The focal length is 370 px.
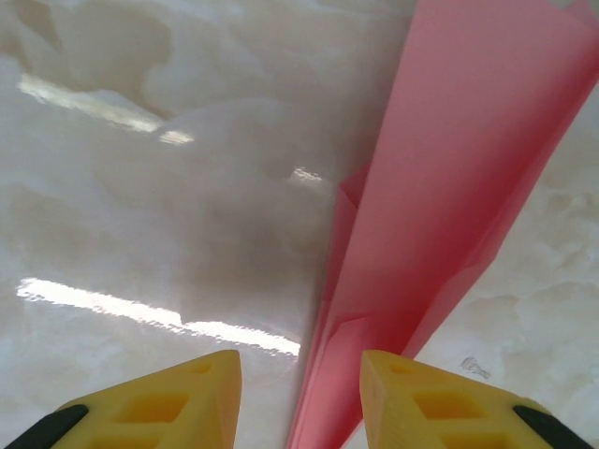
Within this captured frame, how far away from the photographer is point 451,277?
0.13m

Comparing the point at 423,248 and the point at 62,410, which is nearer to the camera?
the point at 62,410

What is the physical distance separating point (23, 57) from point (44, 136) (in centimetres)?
2.0

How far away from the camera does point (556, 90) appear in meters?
0.12

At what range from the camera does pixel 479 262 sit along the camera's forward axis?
0.423ft

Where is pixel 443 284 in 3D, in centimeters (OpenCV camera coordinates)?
(5.0, 2.0, 12.8)

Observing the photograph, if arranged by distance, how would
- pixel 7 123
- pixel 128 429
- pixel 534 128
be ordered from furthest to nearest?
pixel 534 128 → pixel 7 123 → pixel 128 429

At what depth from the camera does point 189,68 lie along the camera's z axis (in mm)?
102

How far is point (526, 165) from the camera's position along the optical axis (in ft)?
0.40

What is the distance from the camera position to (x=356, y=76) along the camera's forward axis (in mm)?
109

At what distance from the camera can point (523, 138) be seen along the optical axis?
120 mm

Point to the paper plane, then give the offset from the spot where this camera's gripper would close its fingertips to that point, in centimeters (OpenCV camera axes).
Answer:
[439,186], offset (4.5, -4.9, 2.7)

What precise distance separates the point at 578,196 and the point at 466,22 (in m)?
0.07

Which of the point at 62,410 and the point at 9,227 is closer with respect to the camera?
the point at 62,410

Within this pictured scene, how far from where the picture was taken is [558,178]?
0.419ft

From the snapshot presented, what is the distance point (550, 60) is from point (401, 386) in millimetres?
110

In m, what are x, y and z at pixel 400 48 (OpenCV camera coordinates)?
(0.030, -0.054, 0.109)

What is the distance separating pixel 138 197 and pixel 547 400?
0.579ft
